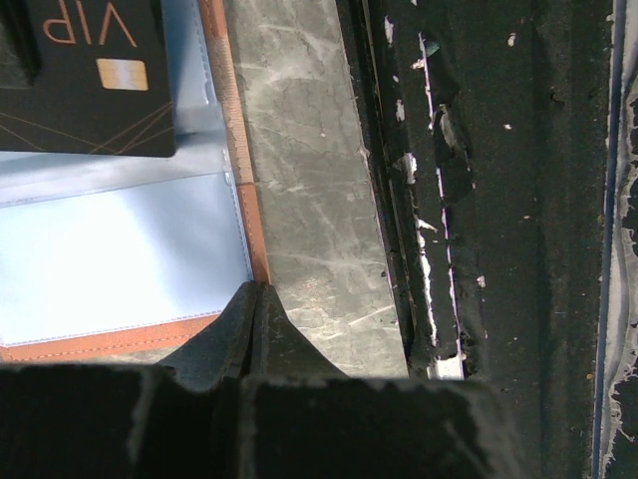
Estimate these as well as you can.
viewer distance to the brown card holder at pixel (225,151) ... 13.2 cm
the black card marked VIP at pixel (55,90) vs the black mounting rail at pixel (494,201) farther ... The black mounting rail
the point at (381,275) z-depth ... 15.6 cm
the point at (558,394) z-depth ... 18.3 cm
